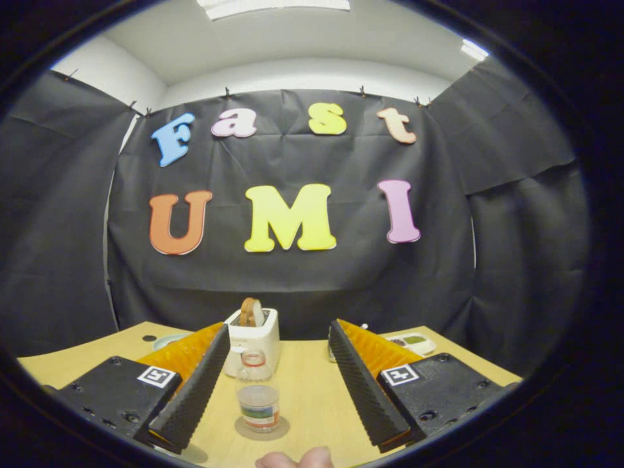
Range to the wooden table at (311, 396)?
About 32.2 centimetres
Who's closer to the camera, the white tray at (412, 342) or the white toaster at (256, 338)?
The white toaster
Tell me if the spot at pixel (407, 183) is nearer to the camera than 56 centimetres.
No
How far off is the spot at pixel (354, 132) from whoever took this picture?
About 92.5 centimetres
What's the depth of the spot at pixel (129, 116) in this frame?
About 83.6 centimetres
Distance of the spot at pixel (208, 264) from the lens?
About 75.2 centimetres
